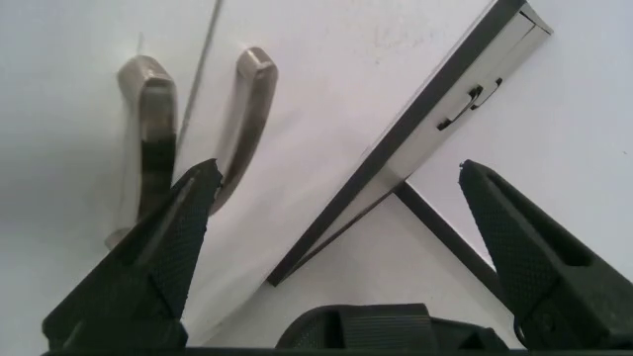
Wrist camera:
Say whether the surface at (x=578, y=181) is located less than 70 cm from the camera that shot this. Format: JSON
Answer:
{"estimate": false}
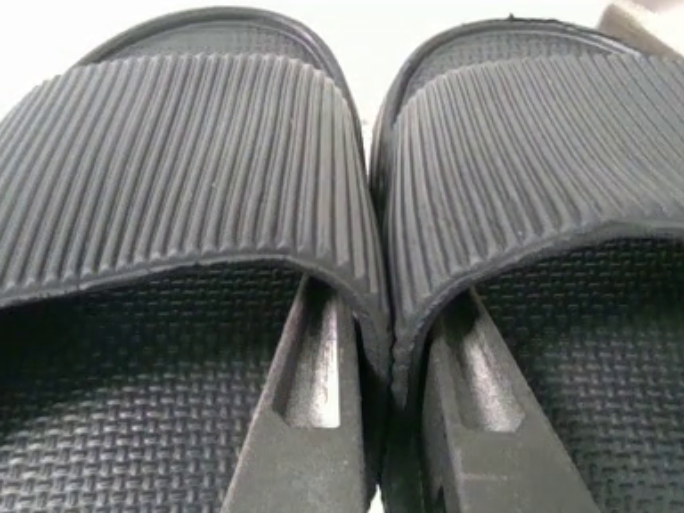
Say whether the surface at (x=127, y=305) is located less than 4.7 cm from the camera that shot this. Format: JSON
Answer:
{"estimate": false}
